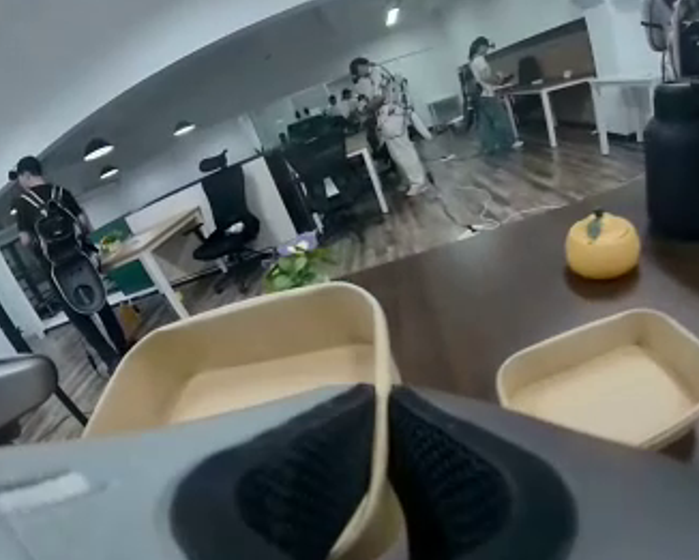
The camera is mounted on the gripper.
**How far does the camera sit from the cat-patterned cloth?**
Not in frame

**is there a smaller container here**
Yes

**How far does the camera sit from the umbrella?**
Can't see any umbrella

**Out of pixel (185, 215) and pixel (588, 207), which one is the farther away?**
Pixel (185, 215)

**What's the camera's distance to pixel (316, 207)?**
2.71 m

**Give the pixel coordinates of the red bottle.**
Not found

